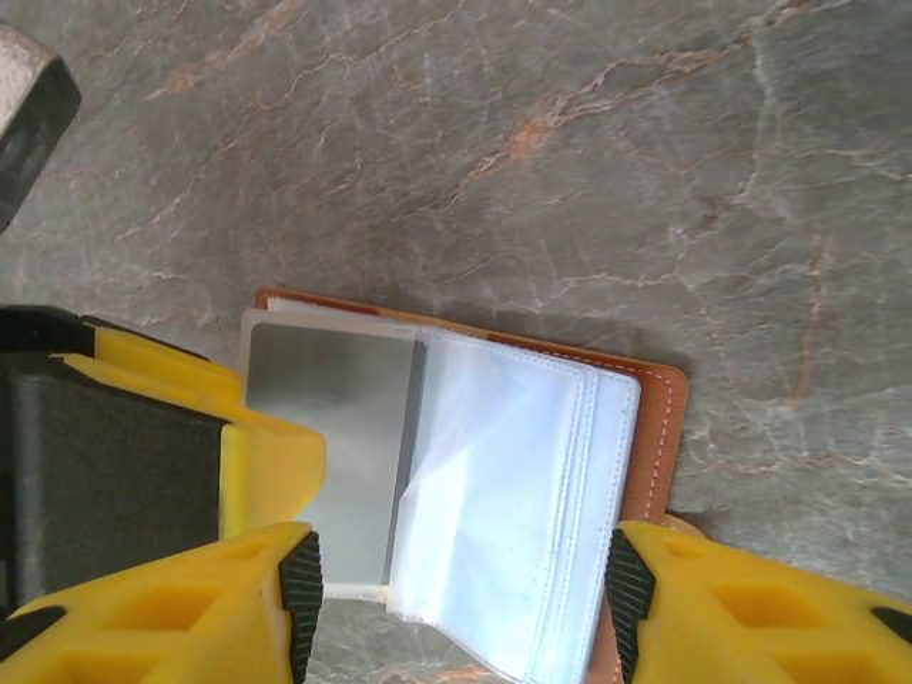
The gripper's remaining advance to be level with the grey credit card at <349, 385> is 3.2 inches.
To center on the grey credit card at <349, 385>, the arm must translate left.
